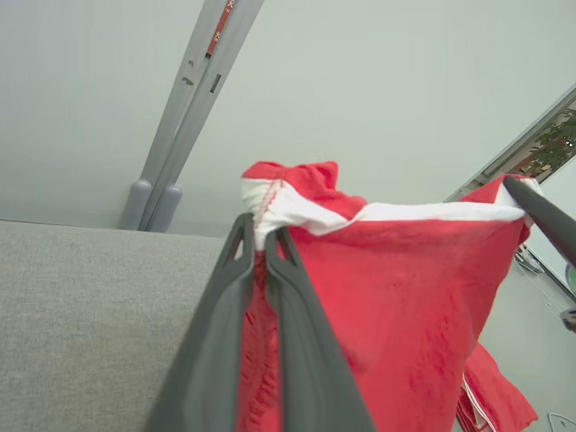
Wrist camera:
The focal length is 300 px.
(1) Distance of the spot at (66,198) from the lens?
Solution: 53.1cm, roughly.
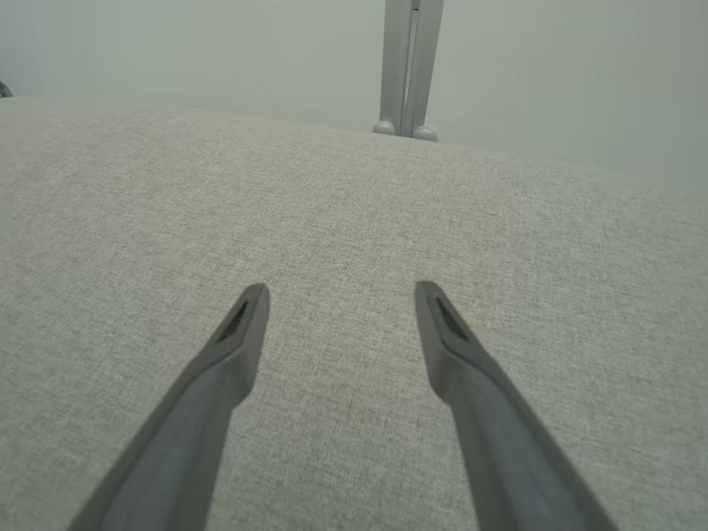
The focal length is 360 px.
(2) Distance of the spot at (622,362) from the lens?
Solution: 16.8cm, roughly.
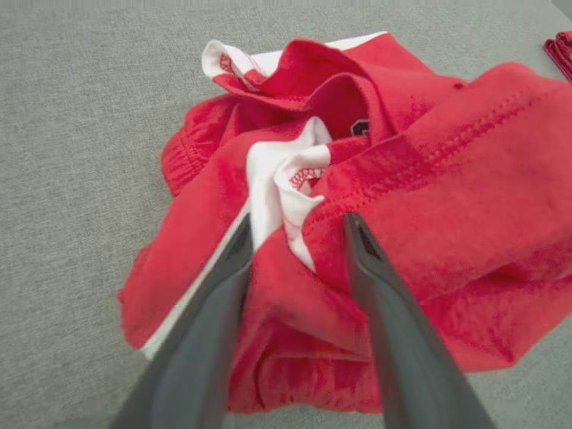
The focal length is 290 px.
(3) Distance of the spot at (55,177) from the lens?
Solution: 14.0cm, roughly.
